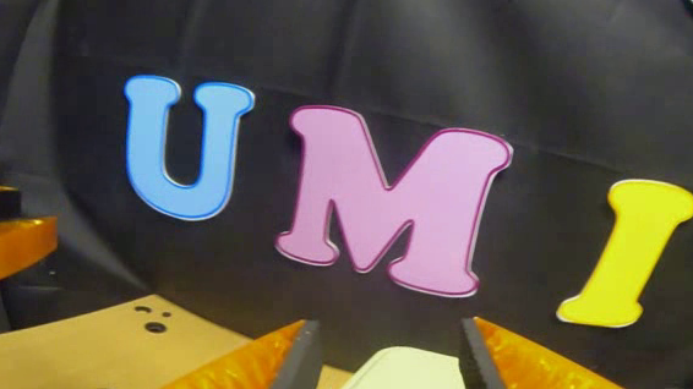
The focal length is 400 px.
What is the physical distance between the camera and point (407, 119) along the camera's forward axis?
0.580m

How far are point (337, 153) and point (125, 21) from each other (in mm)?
620

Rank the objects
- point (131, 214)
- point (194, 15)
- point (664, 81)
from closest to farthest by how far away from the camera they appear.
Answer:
1. point (664, 81)
2. point (194, 15)
3. point (131, 214)

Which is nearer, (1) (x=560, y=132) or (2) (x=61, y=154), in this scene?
(1) (x=560, y=132)

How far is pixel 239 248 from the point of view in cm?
75.7

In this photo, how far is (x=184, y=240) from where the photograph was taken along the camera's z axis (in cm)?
80.7

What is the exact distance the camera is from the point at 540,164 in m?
0.522

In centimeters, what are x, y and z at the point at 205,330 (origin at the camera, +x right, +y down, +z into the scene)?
(-34.7, 37.9, 87.0)

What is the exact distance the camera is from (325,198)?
0.654 m

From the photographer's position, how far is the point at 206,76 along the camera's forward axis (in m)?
0.684

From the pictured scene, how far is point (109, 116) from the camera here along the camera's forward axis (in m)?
0.778

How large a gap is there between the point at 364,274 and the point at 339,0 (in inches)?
20.63

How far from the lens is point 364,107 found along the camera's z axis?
601 millimetres

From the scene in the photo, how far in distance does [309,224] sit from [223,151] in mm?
216

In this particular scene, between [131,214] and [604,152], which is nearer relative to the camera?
[604,152]

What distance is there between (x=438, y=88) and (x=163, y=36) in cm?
56.3

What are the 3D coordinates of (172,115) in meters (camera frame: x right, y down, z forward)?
(-0.347, -0.166, 0.714)

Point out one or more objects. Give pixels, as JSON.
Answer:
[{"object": "wooden desktop", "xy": [72, 371]}]
